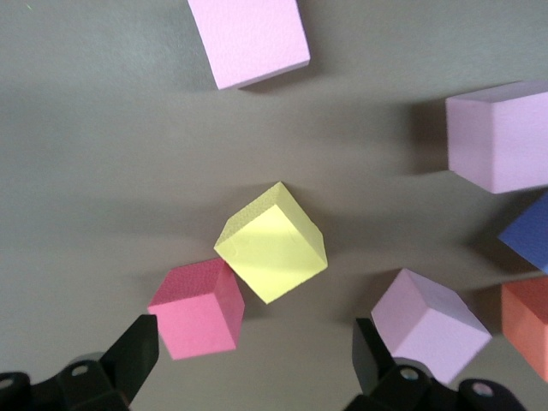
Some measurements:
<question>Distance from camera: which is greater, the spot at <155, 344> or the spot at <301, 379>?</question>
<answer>The spot at <301, 379> is the farther one.</answer>
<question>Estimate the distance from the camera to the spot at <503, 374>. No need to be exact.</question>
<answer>That's 360 millimeters.</answer>
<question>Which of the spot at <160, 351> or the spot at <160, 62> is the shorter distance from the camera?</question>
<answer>The spot at <160, 62>, by the look of it.</answer>
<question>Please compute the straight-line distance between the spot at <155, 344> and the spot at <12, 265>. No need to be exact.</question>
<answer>Approximately 282 millimeters.</answer>
